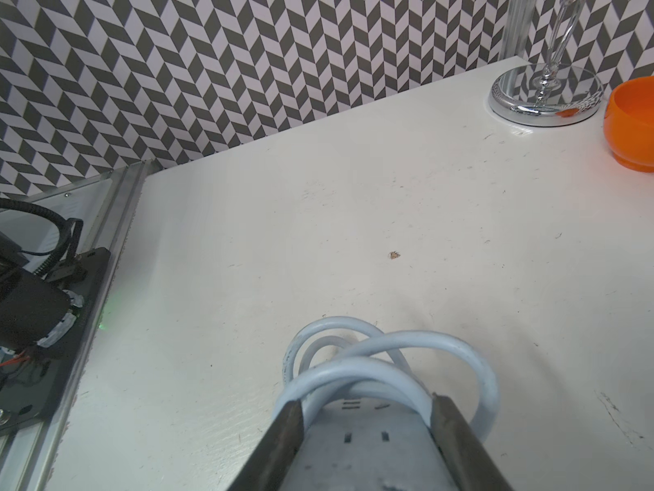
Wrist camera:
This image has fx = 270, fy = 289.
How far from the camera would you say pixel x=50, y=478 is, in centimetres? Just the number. 21.5
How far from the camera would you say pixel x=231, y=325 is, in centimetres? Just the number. 26.3
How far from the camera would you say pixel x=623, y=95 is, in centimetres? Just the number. 30.2
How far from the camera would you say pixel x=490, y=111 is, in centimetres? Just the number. 41.2
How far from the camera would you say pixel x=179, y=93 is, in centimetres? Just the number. 46.2
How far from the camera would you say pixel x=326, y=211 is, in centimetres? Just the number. 33.7
